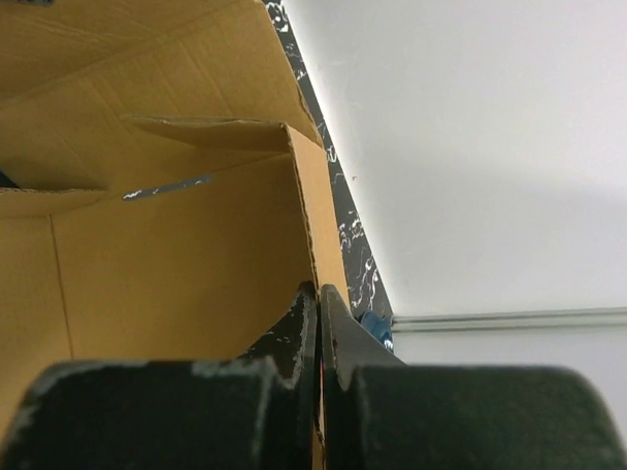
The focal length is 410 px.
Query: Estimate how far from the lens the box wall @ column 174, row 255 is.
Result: 0.209m.
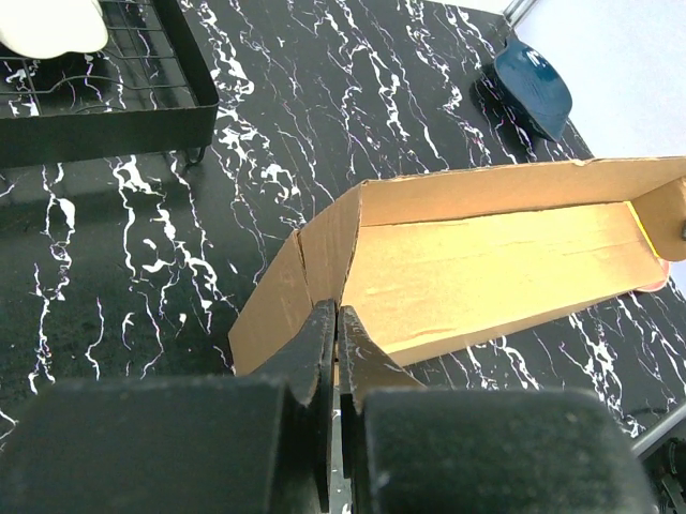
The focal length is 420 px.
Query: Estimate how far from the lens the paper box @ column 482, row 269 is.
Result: 0.214m.
